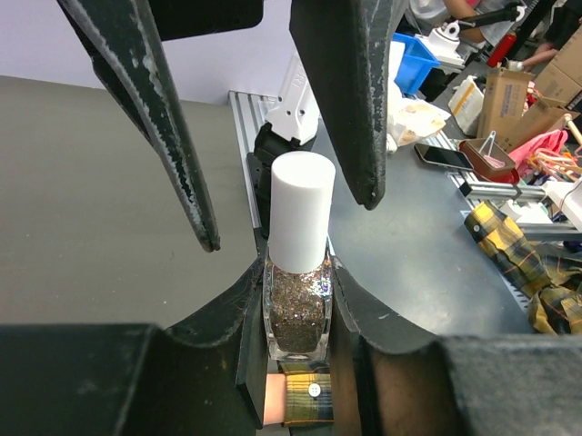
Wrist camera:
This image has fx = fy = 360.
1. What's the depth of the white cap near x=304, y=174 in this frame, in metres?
0.081
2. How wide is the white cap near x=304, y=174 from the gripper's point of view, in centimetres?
1.5
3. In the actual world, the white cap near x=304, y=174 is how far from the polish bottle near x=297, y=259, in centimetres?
2.4
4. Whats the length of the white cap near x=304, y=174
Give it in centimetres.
3.3
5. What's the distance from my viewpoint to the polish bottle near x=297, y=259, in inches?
3.7
